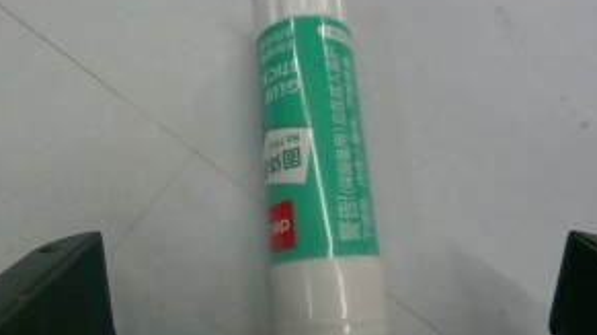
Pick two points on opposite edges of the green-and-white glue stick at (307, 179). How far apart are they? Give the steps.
Real size: about 2.4 cm
Edges: (267, 183), (368, 174)
Size in the image = sqrt((368 - 267)^2 + (183 - 174)^2) = 101 px
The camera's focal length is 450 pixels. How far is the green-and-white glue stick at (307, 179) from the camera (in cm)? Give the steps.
Depth = focal length * real size / size in the image = 450 * 2.4 / 101 = 10.7 cm
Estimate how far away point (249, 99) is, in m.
0.126
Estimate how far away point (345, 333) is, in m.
0.098
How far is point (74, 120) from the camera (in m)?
0.127
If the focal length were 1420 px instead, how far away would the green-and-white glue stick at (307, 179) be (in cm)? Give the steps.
Depth = focal length * real size / size in the image = 1420 * 2.4 / 101 = 33.7 cm
